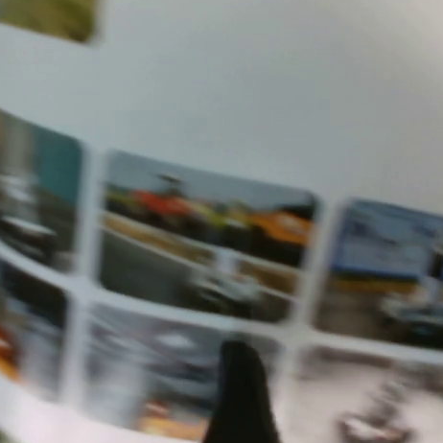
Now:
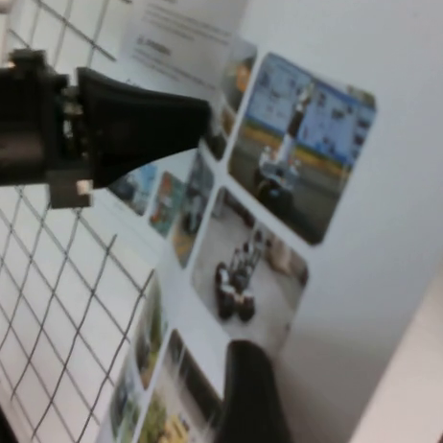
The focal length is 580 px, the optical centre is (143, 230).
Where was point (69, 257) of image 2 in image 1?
out of view
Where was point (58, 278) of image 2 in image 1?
out of view
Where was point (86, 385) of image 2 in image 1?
out of view
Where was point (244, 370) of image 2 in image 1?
on the gripper
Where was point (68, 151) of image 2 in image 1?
out of view
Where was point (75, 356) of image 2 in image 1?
out of view
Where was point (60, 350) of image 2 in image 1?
out of view
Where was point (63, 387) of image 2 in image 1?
out of view
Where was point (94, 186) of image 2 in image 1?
out of view
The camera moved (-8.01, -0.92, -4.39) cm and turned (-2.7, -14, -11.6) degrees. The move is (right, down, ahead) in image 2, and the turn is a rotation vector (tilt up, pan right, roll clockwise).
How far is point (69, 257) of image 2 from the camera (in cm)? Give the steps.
In image 1: out of view, so can't triangulate
Depth ≈ 47.9 cm
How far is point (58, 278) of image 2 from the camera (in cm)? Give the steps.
In image 1: out of view, so can't triangulate
Depth ≈ 49.5 cm
